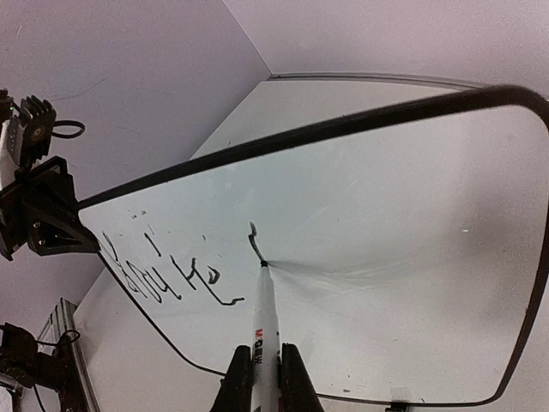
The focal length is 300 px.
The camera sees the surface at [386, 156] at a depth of 3.5 inches.
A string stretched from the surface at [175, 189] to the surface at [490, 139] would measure 5.3 inches.
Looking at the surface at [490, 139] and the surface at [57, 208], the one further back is the surface at [57, 208].
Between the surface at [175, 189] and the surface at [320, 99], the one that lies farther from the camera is the surface at [320, 99].
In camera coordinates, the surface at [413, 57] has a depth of 16.1 inches.
